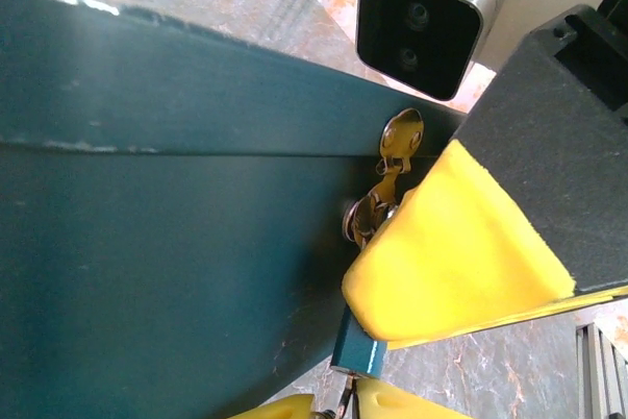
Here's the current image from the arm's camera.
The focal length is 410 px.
Moving sideways at a steady speed, the dark tin box located at column 156, row 260 would exit the picture quickest by heading which way, left or right? Left.
If the two vertical halves of the frame changed places, would the part of the dark tin box located at column 156, row 260 be found to the right of the centre line? Yes.
